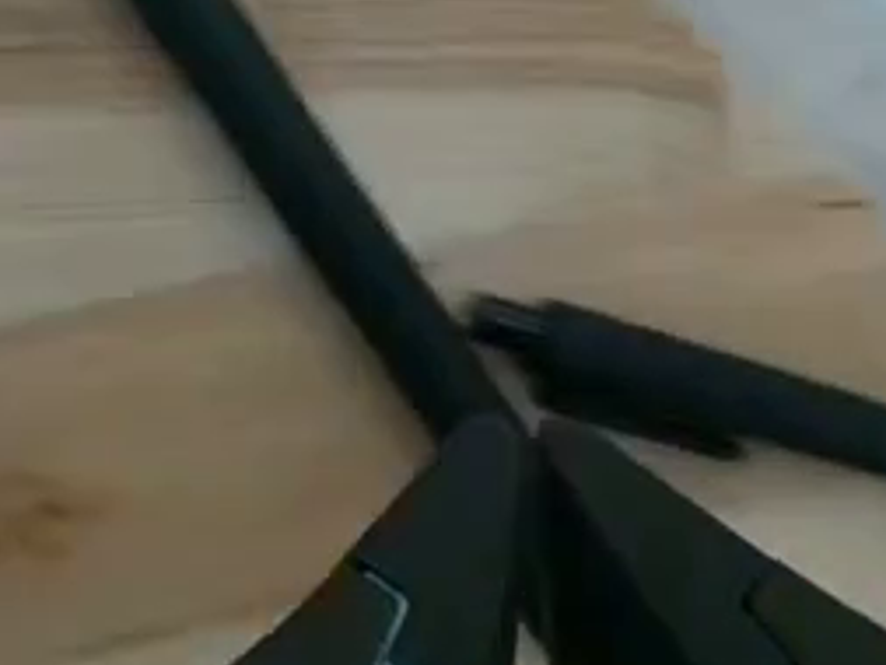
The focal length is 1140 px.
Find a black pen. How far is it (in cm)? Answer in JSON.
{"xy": [243, 120], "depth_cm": 13.6}
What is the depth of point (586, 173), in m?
0.15
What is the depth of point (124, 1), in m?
0.14
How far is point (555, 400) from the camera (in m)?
0.15
